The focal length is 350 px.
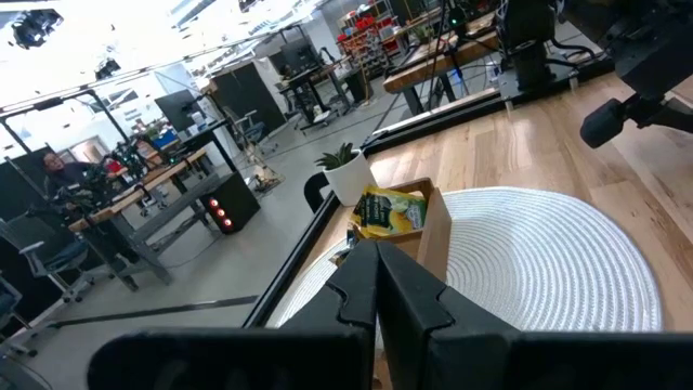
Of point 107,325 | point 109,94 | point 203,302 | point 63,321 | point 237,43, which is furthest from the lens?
point 237,43

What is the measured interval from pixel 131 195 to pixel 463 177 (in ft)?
8.78

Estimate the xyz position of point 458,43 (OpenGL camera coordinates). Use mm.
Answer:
(460, 653, -1469)

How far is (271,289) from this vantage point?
0.46m

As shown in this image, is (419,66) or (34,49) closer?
(419,66)

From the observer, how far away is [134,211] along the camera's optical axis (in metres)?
3.42

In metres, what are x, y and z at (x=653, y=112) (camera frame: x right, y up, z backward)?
(0.292, 0.083, -0.333)

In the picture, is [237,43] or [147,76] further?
[237,43]

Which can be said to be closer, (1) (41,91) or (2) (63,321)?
(2) (63,321)

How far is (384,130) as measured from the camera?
2.830 ft

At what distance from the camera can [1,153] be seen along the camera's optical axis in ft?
11.09

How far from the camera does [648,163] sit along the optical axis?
35.0 centimetres

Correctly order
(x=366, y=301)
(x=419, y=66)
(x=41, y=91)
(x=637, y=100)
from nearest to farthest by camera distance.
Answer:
(x=366, y=301)
(x=637, y=100)
(x=419, y=66)
(x=41, y=91)

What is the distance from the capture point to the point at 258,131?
17.150 feet

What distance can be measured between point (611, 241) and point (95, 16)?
581.7cm

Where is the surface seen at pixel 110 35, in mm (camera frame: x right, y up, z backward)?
(-3116, 2138, -4531)

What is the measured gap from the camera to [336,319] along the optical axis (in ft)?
0.20

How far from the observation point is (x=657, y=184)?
320 mm

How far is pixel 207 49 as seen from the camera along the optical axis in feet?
17.18

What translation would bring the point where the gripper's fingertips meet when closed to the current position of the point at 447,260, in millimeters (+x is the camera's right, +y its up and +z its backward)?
(92, -45, -256)

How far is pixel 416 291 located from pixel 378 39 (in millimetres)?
5096

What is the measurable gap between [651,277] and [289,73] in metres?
5.54

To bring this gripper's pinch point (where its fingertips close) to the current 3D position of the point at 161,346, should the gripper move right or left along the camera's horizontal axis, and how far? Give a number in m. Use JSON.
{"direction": "left", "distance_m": 0.028}

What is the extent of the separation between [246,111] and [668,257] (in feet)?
17.72

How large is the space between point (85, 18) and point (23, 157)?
81.89 inches

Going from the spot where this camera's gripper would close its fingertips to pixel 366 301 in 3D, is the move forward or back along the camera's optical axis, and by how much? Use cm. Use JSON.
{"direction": "back", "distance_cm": 4.2}

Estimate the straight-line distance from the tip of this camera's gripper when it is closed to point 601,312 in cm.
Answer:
22.0
